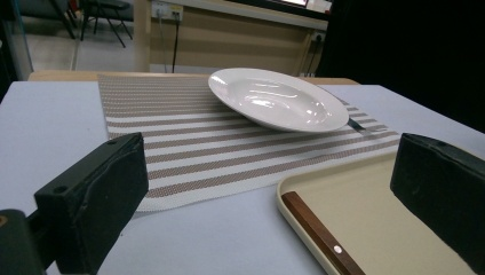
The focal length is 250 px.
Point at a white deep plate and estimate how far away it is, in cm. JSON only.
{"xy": [277, 99], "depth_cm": 42.7}
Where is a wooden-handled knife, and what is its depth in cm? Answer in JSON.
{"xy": [323, 237], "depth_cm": 18.8}
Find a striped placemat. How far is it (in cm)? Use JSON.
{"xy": [189, 132], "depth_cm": 29.8}
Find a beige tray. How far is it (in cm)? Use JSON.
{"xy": [365, 211], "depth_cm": 24.0}
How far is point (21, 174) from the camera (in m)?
0.197
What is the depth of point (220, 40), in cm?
161.8
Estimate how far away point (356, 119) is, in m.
0.448
